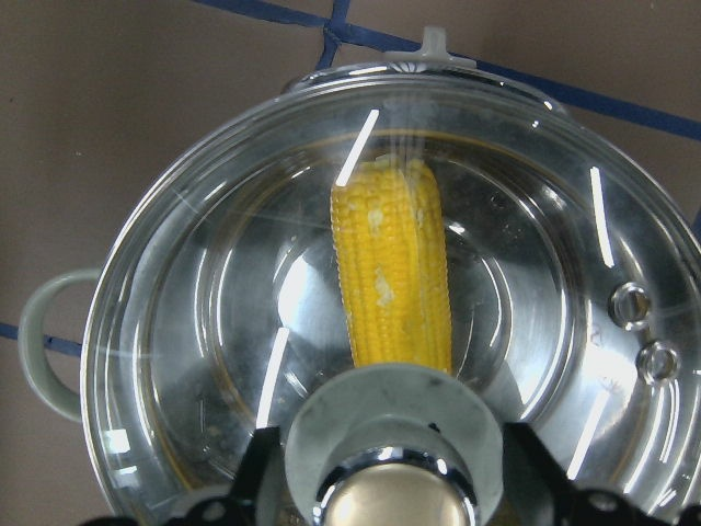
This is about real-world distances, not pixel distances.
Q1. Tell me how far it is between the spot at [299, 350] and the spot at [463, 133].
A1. 16.1 centimetres

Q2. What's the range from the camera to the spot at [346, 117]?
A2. 18.2 centimetres

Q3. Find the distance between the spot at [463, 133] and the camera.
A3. 18.4 centimetres

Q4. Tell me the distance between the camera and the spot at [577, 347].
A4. 25.3 centimetres

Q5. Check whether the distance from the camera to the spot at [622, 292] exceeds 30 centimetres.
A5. No

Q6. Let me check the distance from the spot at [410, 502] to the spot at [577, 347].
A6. 15.6 centimetres

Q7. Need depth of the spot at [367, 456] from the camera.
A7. 13.5 centimetres

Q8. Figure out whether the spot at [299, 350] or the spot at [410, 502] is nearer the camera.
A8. The spot at [410, 502]

